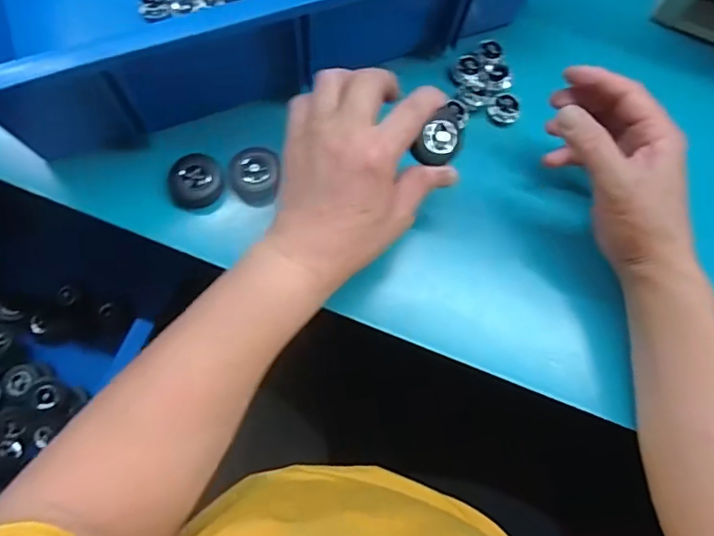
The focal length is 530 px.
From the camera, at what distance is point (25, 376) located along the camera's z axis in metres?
0.554

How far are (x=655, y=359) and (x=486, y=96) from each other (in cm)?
22.5

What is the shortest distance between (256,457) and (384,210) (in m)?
0.328

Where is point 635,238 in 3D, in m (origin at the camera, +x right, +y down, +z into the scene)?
(0.168, -0.018, 0.320)

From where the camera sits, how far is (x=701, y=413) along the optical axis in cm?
31.5

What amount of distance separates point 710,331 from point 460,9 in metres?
0.275

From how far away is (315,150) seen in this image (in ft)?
0.997

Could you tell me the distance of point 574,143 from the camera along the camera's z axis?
32.4cm

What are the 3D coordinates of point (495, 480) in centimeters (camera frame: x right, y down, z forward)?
(13.4, 20.3, 53.6)

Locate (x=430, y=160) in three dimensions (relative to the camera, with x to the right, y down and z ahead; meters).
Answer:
(0.048, -0.070, 0.339)

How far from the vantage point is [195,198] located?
384 millimetres

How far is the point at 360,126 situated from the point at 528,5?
0.827 ft

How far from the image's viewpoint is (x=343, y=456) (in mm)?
557

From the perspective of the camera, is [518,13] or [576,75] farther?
[518,13]

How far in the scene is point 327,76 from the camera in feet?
1.027

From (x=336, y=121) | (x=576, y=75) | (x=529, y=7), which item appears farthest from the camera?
(x=529, y=7)

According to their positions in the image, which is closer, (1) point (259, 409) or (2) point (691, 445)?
(2) point (691, 445)

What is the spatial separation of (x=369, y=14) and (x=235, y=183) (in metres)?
0.164

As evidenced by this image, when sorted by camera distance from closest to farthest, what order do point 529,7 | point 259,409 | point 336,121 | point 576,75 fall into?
point 336,121, point 576,75, point 529,7, point 259,409

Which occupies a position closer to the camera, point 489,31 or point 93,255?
point 489,31

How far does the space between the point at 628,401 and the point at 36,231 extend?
58.2 centimetres

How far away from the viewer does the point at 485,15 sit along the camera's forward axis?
447mm

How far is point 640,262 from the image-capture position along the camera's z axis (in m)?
0.329
